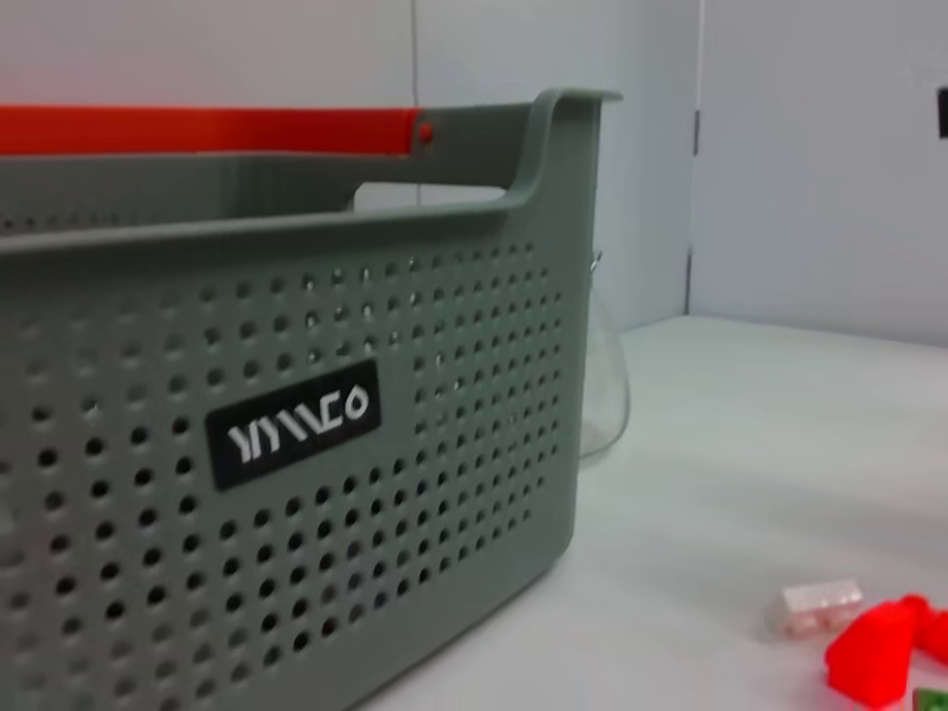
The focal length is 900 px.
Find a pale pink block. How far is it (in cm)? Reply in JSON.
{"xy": [819, 605], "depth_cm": 33.1}
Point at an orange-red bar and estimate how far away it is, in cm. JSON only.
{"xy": [208, 131], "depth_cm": 48.5}
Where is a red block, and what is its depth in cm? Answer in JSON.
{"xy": [877, 652], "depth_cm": 28.8}
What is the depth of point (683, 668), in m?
0.32
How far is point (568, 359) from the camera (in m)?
0.35
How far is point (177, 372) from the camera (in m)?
0.22
